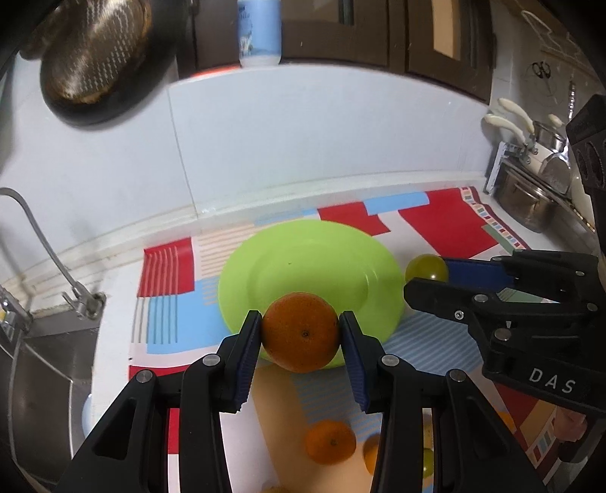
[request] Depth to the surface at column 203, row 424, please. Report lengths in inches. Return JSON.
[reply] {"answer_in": 1.8}
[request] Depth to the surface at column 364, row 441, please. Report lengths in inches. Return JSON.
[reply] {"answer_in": 5.9}
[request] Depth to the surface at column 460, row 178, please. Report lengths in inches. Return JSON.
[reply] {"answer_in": 17.4}
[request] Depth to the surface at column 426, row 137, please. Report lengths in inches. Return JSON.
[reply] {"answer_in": 14.1}
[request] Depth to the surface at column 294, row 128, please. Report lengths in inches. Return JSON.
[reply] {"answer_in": 11.5}
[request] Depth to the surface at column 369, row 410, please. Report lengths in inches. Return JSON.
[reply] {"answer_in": 2.5}
